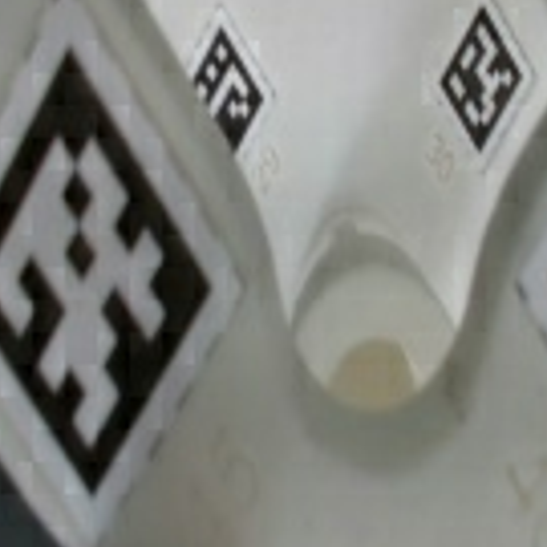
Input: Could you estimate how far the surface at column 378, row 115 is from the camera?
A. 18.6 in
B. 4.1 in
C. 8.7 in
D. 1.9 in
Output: C. 8.7 in
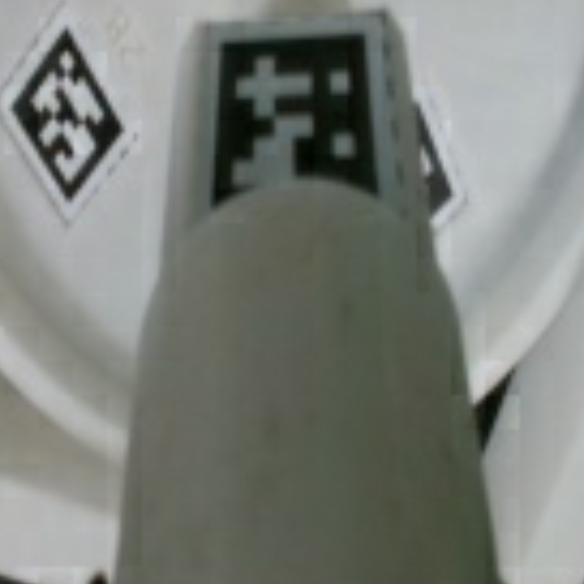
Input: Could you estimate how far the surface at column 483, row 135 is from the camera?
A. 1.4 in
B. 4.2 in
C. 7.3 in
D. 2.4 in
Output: C. 7.3 in
